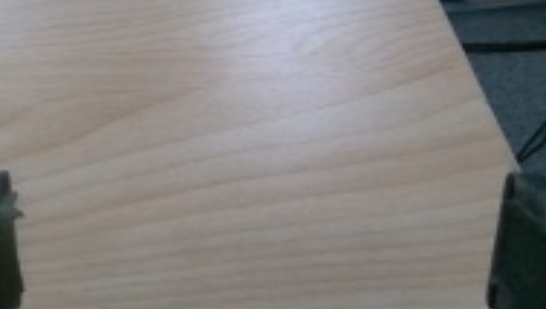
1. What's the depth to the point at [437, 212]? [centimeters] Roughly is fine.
17 centimeters.
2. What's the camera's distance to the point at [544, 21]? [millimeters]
1364 millimeters.
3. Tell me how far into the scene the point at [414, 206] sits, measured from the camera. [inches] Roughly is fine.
7 inches.
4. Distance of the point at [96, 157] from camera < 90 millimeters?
No.
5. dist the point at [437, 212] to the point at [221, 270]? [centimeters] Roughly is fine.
6 centimeters.
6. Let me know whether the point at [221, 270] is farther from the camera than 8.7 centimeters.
Yes.
